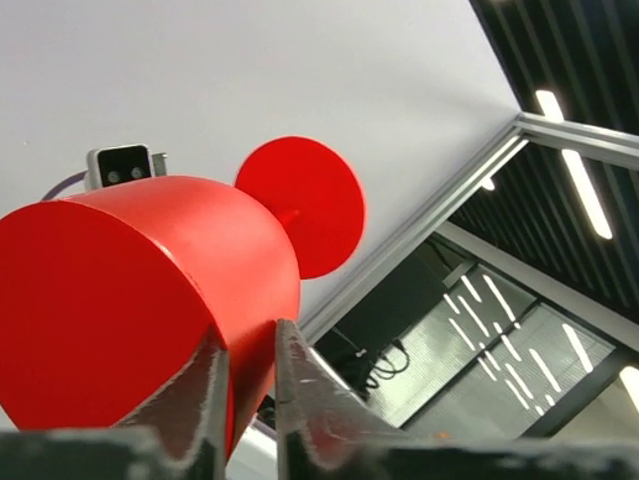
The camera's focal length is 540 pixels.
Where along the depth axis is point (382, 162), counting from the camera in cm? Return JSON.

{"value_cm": 83.4}

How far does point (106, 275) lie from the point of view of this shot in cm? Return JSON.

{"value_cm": 12.3}

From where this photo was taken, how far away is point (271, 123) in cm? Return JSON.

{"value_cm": 73.2}

